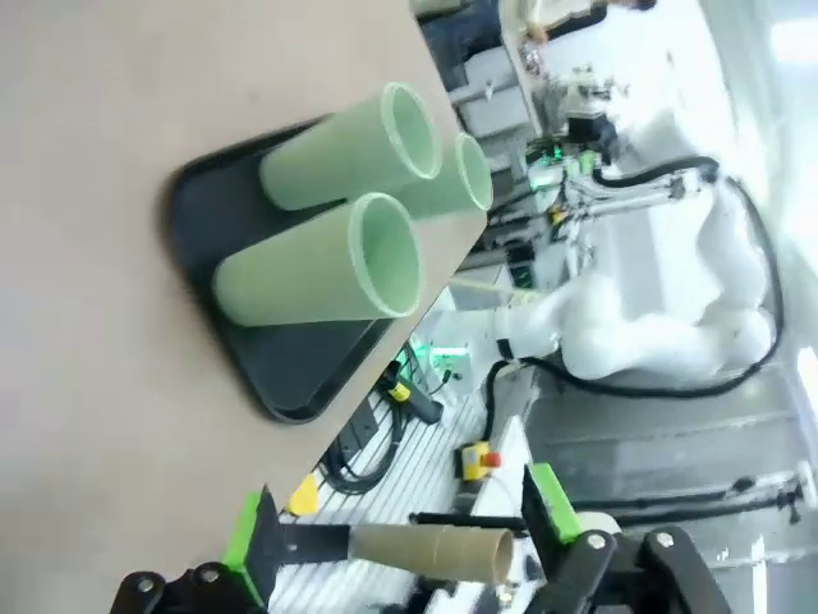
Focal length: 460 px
Which is the far one, the tray at (294, 367) or the cup at (345, 265)?
the tray
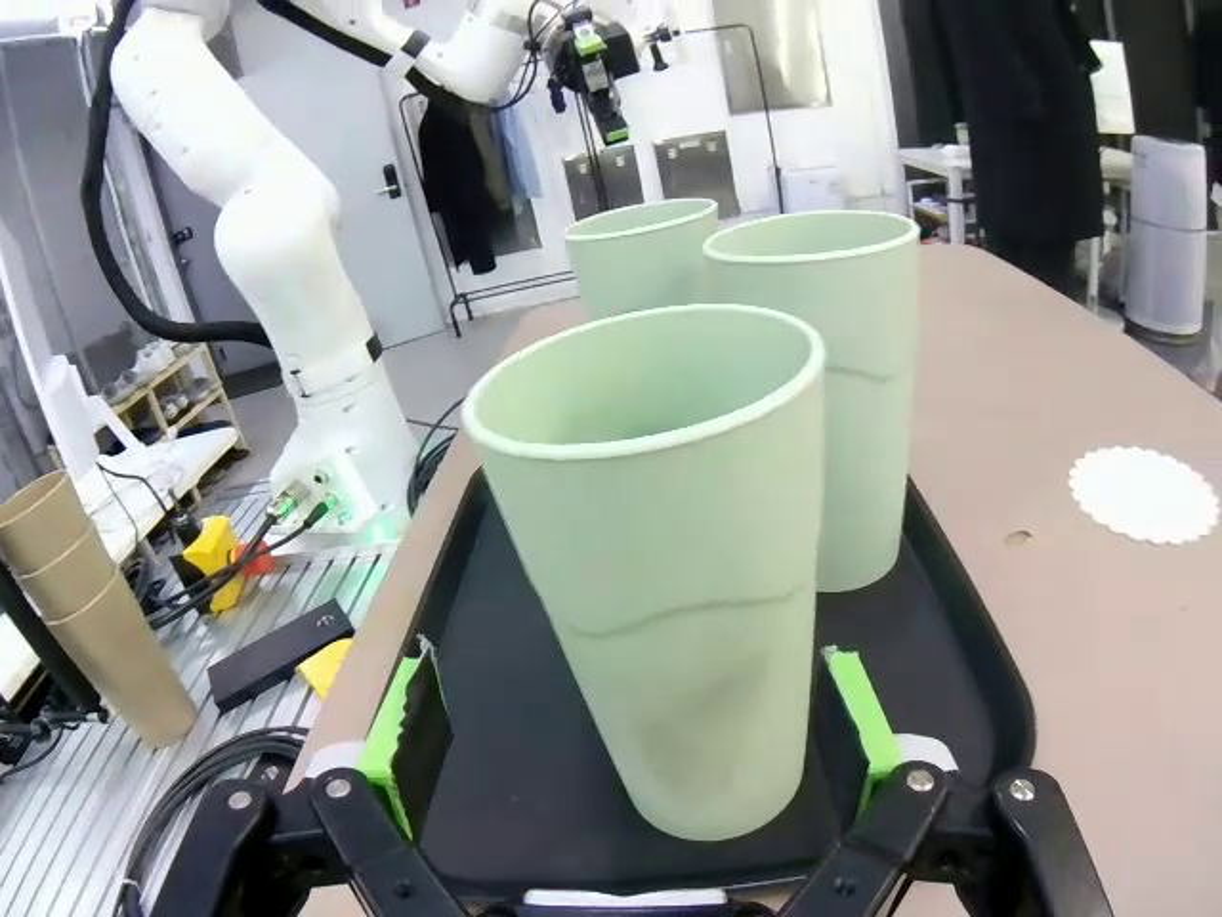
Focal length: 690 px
Which is the far one, the bare scalloped white coaster at (1142, 495) or the tray at (531, 810)?
the bare scalloped white coaster
